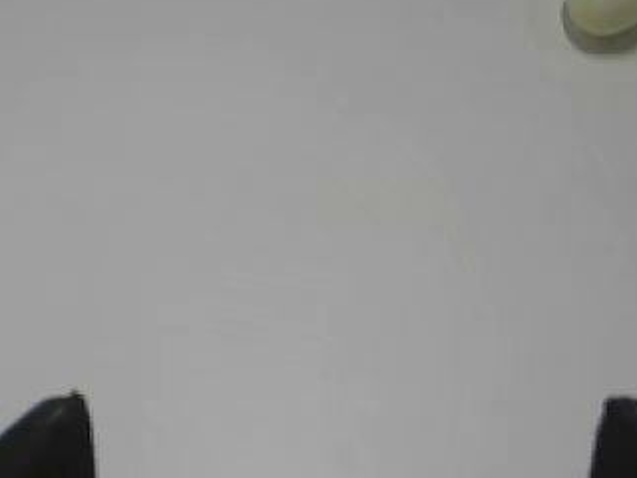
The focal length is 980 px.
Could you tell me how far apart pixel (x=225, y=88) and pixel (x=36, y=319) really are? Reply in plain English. Looks like 0.150 metres.
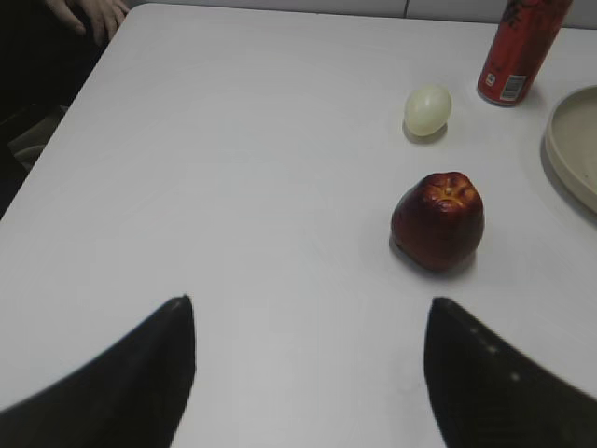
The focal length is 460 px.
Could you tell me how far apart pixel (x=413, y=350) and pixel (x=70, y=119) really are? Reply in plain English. Looks like 0.437 metres.
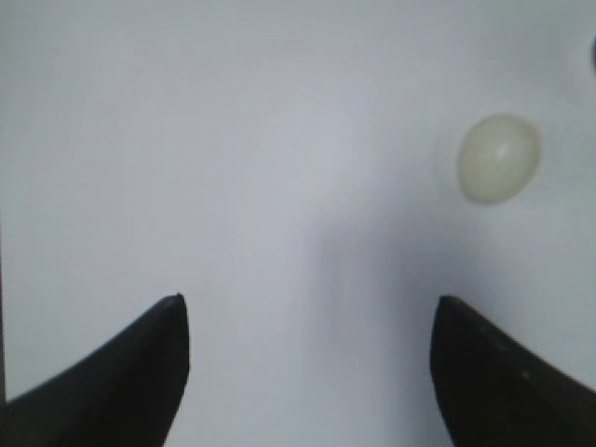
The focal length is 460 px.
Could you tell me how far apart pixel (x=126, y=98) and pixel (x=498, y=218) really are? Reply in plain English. Looks like 0.307 metres.
